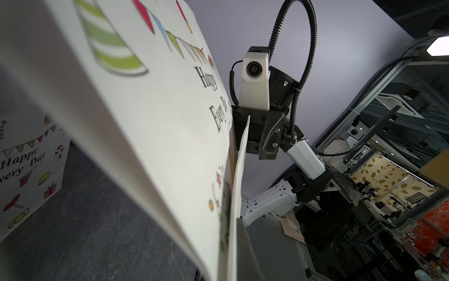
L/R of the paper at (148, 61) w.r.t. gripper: Left.
